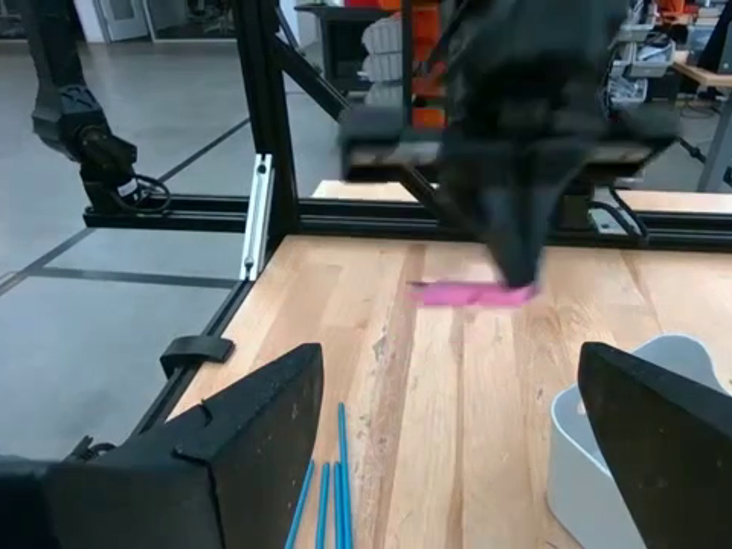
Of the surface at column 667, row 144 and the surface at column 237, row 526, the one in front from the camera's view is the surface at column 237, row 526.
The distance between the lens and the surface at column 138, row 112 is 438.3 cm.
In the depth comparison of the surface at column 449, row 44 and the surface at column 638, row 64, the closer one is the surface at column 449, row 44.
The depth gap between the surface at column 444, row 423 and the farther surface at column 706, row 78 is 137.1 cm.
